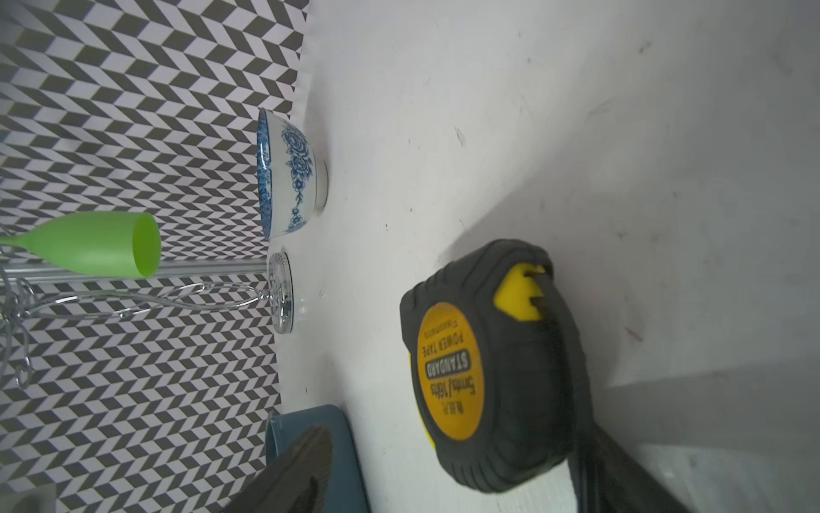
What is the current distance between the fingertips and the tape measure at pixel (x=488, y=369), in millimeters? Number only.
34
